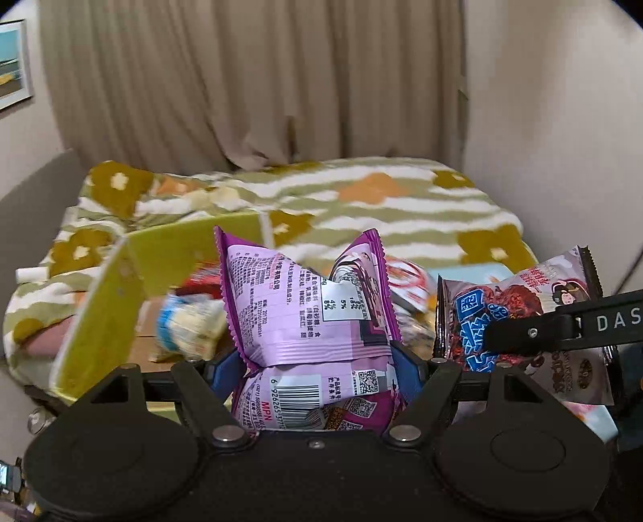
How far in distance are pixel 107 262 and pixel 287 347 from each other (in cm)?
39.7

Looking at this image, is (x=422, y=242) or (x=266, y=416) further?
(x=422, y=242)

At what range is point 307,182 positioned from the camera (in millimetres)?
1145

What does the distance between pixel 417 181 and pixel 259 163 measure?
0.708 metres

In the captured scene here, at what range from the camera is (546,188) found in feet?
2.678

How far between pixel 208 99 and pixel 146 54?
43.5cm

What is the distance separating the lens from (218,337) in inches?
14.29

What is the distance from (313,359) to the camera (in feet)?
0.363

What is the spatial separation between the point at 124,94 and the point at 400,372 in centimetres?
166.8

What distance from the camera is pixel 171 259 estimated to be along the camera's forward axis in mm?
453

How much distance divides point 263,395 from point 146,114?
1596 mm

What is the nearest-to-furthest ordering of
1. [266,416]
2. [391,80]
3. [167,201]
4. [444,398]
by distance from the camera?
[444,398] < [266,416] < [167,201] < [391,80]

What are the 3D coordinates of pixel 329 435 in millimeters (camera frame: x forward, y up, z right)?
(61, -35, 3)

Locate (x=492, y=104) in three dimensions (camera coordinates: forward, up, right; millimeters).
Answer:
(991, 776, 772)

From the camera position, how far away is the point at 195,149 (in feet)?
4.408

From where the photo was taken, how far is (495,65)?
2.825 ft

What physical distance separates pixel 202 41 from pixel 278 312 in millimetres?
1378

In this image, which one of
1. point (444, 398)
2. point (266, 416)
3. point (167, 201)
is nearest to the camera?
point (444, 398)

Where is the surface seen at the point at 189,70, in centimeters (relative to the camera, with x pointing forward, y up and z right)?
(102.1, 94.8, -58.2)

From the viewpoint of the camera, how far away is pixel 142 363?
0.374 m

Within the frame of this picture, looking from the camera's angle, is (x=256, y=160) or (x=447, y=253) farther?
(x=256, y=160)

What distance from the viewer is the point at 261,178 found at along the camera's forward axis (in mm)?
1203

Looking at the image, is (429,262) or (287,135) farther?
(287,135)
